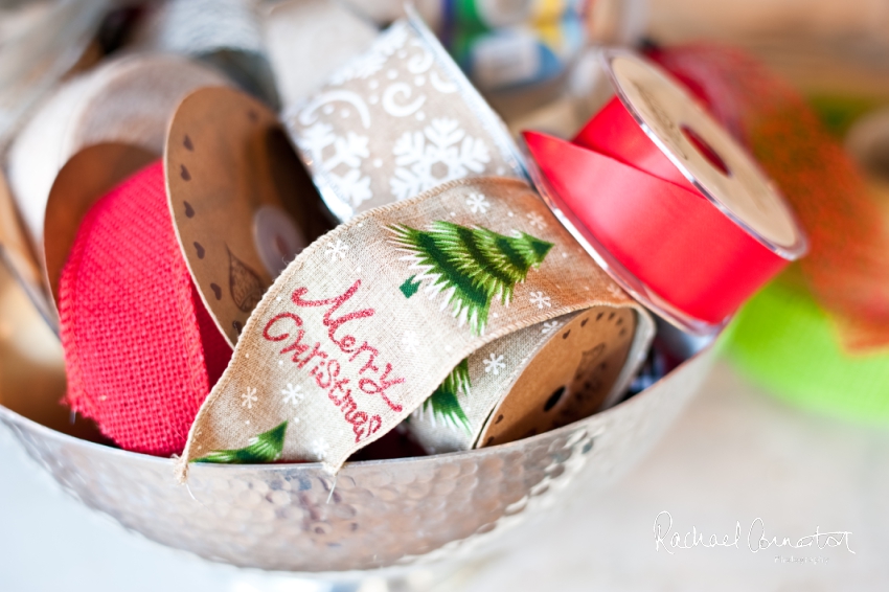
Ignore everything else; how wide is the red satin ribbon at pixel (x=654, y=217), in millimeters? 41 mm
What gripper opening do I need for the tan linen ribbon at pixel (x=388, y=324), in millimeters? 64 mm
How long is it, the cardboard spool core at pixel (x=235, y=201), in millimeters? 100 mm
